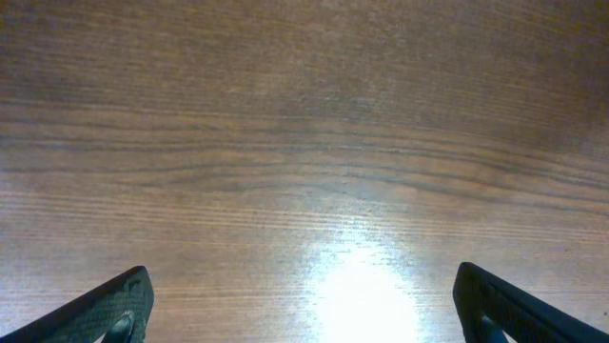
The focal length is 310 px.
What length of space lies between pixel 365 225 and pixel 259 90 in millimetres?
96

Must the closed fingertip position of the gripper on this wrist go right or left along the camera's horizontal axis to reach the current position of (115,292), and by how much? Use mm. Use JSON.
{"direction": "left", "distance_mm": 47}

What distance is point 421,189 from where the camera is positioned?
181 mm

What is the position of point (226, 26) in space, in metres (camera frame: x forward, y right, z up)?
(0.133, -0.034, 0.063)

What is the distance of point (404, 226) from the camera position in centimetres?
18.6

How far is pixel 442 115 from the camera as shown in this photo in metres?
0.170

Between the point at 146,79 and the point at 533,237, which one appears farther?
the point at 533,237

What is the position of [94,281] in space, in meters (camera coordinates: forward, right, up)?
(0.152, -0.105, -0.055)

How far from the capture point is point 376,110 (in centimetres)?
16.0

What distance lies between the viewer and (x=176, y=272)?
0.161 m

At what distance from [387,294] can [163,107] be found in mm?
171

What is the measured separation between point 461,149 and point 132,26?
17.6 cm

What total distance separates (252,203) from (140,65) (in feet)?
0.264

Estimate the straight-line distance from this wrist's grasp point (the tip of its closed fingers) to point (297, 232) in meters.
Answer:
0.075

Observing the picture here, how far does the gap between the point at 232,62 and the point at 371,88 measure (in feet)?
0.226

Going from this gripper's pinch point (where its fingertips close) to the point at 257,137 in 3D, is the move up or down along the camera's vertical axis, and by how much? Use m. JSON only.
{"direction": "up", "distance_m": 0.050}

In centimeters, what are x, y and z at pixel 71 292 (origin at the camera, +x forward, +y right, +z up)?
(15.1, -11.6, -6.0)

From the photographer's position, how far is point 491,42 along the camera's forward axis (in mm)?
164

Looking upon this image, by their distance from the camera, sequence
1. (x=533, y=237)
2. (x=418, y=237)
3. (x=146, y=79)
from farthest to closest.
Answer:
1. (x=533, y=237)
2. (x=418, y=237)
3. (x=146, y=79)

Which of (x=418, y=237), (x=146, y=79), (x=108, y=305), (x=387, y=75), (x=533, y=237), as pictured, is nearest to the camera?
(x=108, y=305)

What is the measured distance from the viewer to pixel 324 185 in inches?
6.52

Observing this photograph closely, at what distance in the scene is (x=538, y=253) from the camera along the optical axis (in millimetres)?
222

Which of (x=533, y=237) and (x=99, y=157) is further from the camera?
(x=533, y=237)

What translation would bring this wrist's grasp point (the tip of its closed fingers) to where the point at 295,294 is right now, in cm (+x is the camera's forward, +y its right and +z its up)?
(8.7, -0.5, -3.9)

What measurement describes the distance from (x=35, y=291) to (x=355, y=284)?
16.7cm

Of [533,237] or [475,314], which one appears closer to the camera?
[475,314]

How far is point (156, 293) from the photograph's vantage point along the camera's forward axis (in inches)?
6.38
